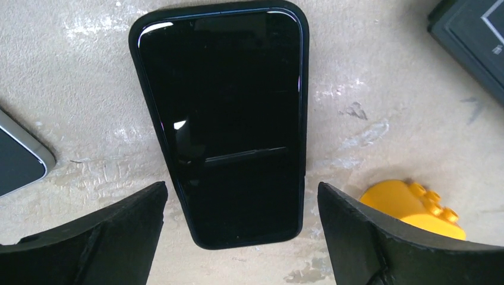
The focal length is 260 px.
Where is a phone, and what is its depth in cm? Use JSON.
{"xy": [219, 53], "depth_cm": 10.8}
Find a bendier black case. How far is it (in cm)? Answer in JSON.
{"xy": [167, 14], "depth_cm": 9.9}
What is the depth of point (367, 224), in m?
0.086
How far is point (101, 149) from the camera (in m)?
0.142
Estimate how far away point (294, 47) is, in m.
0.108
